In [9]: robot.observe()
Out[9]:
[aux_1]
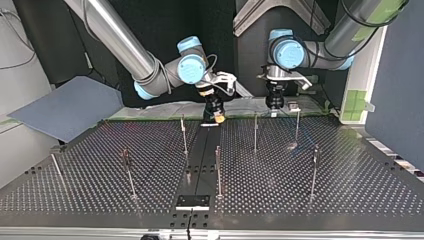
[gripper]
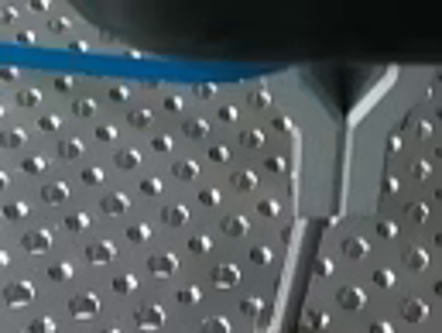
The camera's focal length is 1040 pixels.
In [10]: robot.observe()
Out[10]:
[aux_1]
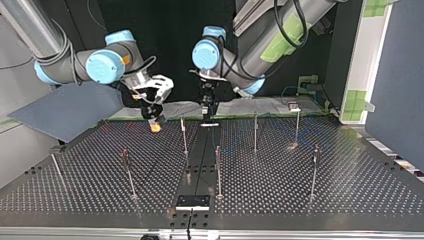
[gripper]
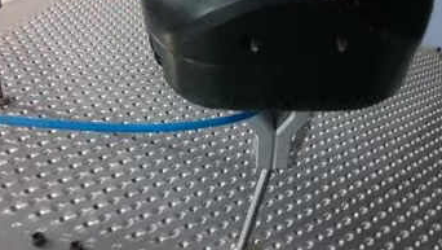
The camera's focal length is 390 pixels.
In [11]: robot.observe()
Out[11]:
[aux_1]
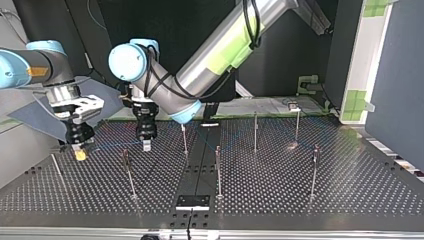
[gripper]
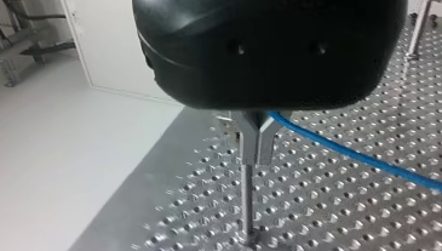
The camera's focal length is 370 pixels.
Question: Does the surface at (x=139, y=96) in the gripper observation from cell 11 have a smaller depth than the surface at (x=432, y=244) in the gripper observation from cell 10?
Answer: No

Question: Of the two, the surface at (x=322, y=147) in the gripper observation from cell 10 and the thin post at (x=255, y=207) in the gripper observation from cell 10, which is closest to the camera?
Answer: thin post at (x=255, y=207) in the gripper observation from cell 10

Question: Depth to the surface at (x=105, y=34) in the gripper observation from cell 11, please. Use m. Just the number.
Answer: 1.540

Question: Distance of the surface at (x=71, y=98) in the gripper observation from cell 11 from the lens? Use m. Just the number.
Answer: 1.731

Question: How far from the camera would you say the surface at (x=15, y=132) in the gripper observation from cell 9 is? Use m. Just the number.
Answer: 0.361

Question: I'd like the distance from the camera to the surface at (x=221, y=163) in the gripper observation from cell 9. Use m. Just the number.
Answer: 0.360

